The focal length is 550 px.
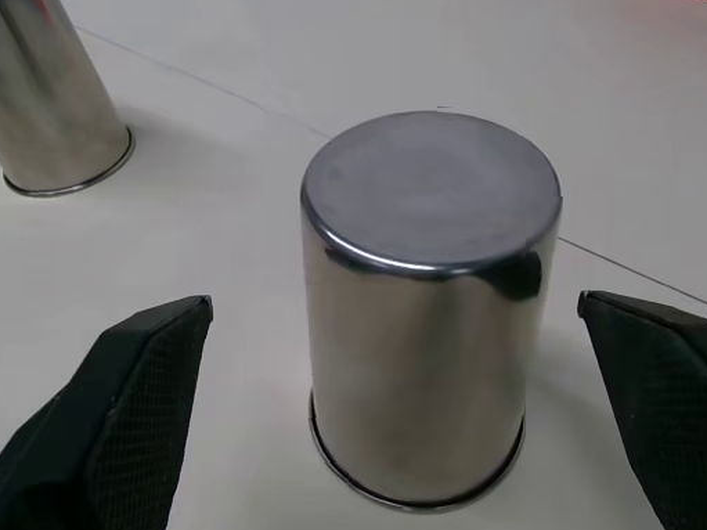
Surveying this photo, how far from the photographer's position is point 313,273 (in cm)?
11.0

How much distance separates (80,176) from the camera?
0.247 m

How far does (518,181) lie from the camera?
4.22 inches

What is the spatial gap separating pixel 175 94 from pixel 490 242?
0.257 meters

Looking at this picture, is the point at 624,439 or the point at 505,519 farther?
the point at 505,519

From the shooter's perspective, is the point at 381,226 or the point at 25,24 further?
the point at 25,24

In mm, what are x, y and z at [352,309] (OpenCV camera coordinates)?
(0, 8, 105)

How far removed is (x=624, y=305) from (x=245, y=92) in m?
0.256

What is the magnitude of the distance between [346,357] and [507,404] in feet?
0.128

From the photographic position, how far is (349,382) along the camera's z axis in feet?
0.392

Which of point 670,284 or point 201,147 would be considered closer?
point 670,284

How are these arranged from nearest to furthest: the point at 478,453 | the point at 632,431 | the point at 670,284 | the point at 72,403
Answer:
the point at 72,403, the point at 632,431, the point at 478,453, the point at 670,284

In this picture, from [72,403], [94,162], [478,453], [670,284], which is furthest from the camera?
[94,162]

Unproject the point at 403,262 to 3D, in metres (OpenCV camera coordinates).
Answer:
(0.008, 0.000, 0.094)

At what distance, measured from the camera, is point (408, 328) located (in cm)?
10.2

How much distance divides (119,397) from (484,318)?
2.53 inches

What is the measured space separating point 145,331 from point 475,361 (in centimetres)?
6.4

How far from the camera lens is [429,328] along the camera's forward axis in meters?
0.101

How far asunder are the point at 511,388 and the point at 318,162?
65 millimetres

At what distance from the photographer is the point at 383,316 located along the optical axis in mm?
101

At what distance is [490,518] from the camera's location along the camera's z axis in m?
0.136

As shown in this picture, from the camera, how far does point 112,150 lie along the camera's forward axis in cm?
25.4

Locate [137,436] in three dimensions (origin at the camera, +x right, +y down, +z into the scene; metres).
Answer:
(-0.027, 0.021, 0.067)
